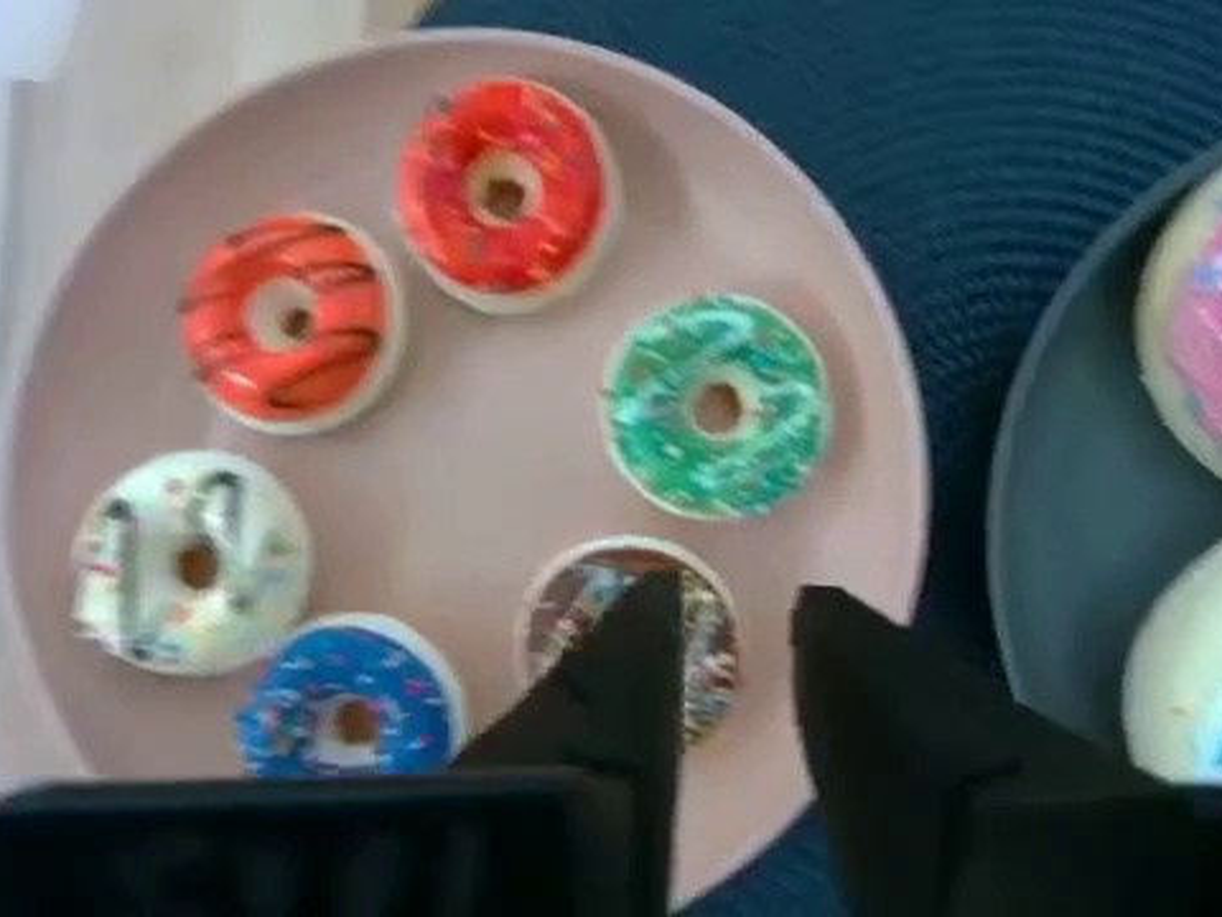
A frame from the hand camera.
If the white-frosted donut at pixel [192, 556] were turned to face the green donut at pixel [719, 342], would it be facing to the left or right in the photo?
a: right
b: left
a
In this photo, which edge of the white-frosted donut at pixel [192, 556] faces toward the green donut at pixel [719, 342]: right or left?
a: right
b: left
a
